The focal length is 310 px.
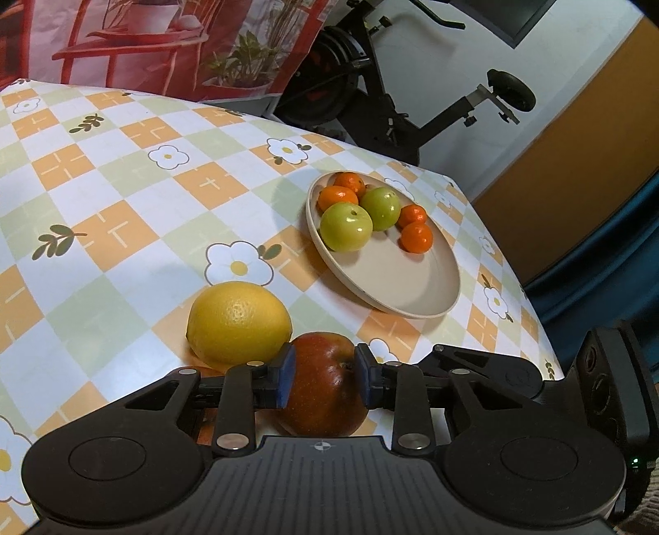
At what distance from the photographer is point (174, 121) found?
30.0cm

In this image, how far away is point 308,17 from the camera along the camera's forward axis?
0.813m

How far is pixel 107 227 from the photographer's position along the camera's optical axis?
194mm

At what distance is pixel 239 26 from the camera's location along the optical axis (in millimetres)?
672

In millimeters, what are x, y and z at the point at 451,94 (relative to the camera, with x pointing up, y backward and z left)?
(820, -1112, -576)

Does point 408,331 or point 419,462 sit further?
point 408,331

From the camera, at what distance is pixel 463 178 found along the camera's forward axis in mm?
1310

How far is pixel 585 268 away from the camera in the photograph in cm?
65.6

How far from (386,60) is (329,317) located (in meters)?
1.440

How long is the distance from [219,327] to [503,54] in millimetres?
1486

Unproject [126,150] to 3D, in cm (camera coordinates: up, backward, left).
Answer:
(12.7, -24.2, 19.6)

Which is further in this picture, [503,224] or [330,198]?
[503,224]

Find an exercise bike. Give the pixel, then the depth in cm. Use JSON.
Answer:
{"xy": [371, 94], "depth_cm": 107.3}

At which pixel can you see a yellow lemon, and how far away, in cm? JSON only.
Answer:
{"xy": [239, 323], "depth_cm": 15.2}

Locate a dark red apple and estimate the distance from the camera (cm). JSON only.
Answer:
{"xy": [325, 386], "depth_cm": 13.2}

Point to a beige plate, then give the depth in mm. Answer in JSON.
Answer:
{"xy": [412, 283], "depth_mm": 319}

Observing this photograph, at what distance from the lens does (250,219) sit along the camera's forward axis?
26.9 cm

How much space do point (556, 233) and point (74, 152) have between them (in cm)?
105.1

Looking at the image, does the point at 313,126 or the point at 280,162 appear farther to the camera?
the point at 313,126

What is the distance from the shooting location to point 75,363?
0.136 m

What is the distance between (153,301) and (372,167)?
370 millimetres
